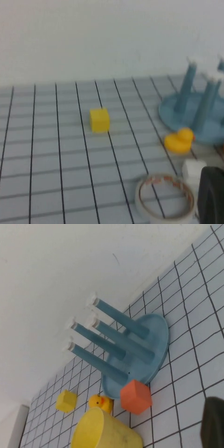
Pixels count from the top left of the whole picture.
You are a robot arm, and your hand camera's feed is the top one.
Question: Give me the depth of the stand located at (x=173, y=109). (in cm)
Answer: Approximately 63.3 centimeters

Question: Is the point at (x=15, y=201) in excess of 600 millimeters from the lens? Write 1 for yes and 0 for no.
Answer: 0

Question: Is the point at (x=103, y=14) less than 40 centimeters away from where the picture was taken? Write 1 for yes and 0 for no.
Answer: 0

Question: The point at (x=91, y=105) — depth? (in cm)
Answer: Approximately 64.1 centimeters

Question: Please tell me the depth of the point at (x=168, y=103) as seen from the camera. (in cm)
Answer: Approximately 66.2 centimeters

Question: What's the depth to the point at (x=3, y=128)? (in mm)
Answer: Approximately 555 millimeters

